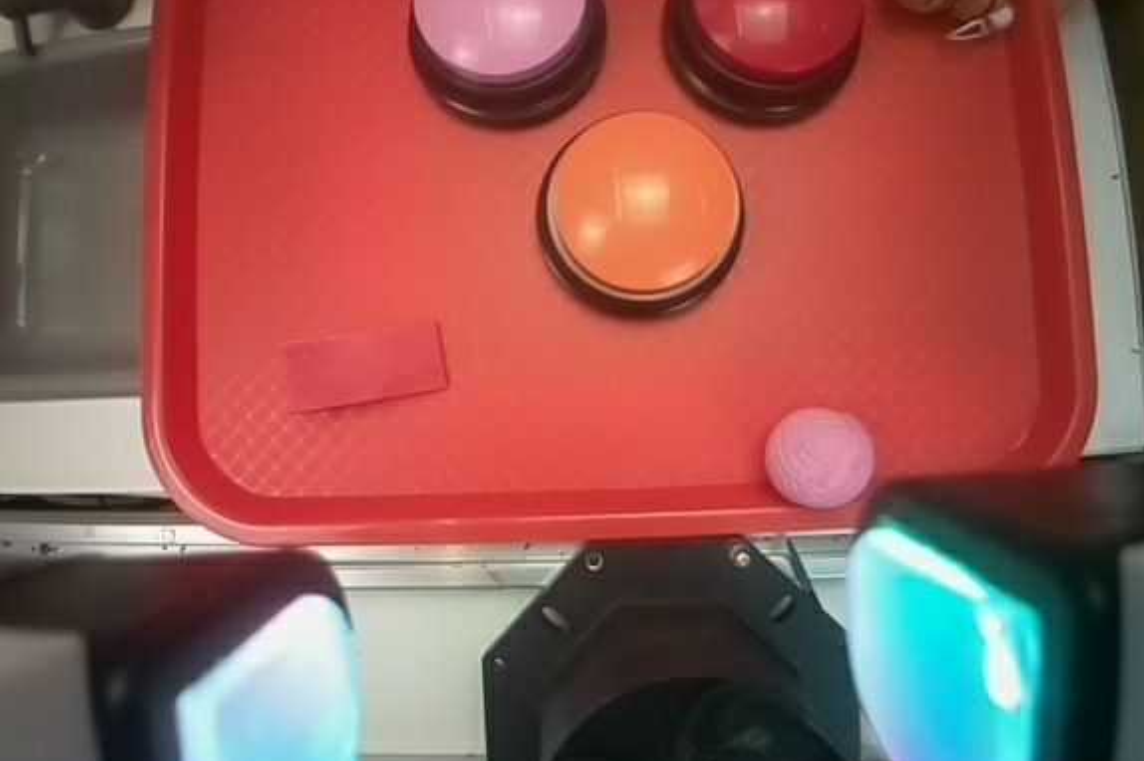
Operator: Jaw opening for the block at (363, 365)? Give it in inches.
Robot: 1.3
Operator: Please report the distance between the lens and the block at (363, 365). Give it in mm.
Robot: 292
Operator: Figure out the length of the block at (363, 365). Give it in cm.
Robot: 7.2
